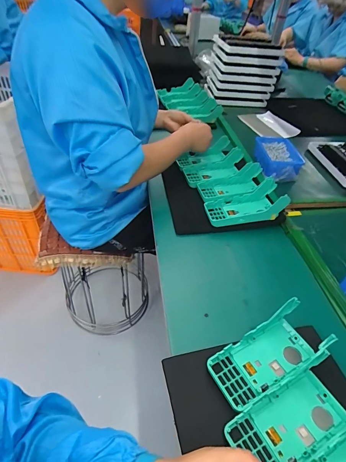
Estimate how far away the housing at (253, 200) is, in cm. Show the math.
Edge pixels: (211, 224), (286, 194)
Real size ≈ 18.0 cm
Apparent size = √((286 − 211)² + (224 − 194)²) = 81 px
Focal length ≈ 290 px
Distance = focal length × real size ÷ apparent size = 290 × 18.0 ÷ 81 = 64.4 cm
